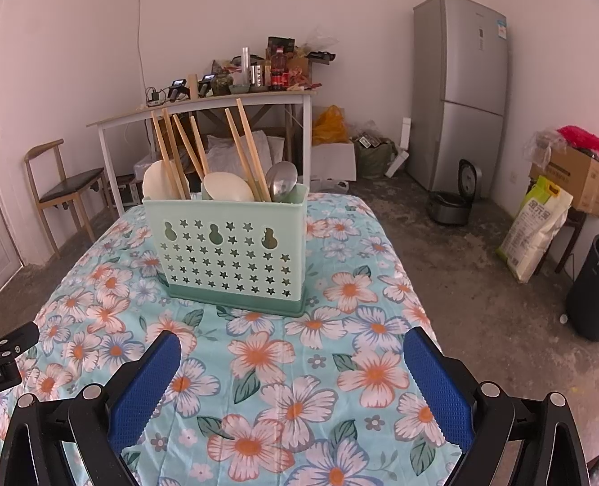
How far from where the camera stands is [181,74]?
1977 millimetres

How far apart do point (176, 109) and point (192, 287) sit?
3.650 ft

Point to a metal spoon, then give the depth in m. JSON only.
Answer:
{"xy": [282, 178], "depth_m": 0.293}

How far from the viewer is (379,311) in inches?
12.00

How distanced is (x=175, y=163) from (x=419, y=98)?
2196 mm

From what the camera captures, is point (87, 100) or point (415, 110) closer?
point (87, 100)

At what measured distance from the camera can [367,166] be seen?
2.061 m

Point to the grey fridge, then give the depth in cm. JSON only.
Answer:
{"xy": [460, 92], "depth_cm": 147.4}

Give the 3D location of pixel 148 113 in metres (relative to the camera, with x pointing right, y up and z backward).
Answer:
(-0.720, 0.633, -1.083)

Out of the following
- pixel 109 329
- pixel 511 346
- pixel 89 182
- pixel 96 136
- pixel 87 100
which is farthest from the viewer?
pixel 96 136

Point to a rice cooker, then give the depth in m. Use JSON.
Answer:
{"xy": [451, 205], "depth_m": 1.441}

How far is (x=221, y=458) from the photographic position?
0.167 metres

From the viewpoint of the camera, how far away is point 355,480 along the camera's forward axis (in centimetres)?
15.1

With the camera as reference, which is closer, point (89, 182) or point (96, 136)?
point (89, 182)

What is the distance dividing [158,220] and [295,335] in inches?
7.76

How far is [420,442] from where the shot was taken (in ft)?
0.571

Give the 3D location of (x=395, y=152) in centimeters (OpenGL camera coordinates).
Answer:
(79.3, 75.5, -212.6)

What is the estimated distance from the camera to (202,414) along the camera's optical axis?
0.658 feet

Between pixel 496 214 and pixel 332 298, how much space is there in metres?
2.042

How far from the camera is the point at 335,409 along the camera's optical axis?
0.694 feet

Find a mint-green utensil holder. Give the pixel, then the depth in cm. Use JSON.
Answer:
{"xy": [233, 254], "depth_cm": 28.8}
